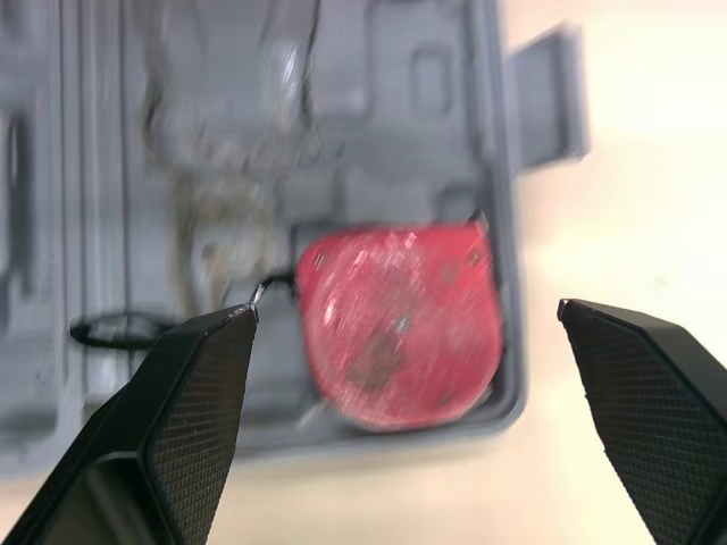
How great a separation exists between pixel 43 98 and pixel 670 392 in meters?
0.175

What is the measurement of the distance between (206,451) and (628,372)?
7.1cm

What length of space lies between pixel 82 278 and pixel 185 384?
90 millimetres

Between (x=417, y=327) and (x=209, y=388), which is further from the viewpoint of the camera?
(x=417, y=327)

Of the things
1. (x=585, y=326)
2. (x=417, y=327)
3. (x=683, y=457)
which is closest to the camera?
(x=683, y=457)

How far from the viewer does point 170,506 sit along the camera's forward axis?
0.060m

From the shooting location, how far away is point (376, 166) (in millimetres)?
150

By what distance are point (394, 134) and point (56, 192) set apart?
4.21 inches

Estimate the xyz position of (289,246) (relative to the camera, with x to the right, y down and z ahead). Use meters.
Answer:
(-0.024, -0.008, 0.142)

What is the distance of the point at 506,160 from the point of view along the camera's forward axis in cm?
14.7

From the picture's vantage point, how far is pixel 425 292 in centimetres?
12.6

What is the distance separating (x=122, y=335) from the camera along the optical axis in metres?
0.131

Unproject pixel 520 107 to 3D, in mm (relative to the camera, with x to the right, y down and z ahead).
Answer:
(51, -54, 146)

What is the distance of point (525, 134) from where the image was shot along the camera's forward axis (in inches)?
5.72

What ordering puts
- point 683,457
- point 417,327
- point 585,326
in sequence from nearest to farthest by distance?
point 683,457, point 585,326, point 417,327

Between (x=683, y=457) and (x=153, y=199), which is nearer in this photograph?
(x=683, y=457)

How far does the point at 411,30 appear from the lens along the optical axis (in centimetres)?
15.7

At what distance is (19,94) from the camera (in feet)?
0.444

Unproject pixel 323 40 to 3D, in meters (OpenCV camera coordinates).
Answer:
(-0.014, -0.080, 0.153)

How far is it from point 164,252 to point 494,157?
0.362 ft

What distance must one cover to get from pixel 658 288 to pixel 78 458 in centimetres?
18.4

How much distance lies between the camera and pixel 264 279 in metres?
0.140
